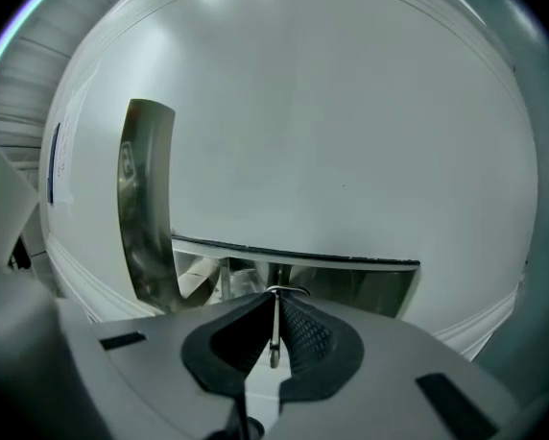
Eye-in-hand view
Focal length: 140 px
The z-distance from the camera to pixel <270, 147> is eleven centimetres.
The z-distance from the camera to pixel <363, 101> is nine centimetres.
The z-distance from the camera to pixel <335, 151> is ten centimetres.
The z-distance from the camera to pixel <179, 141> is eleven centimetres.
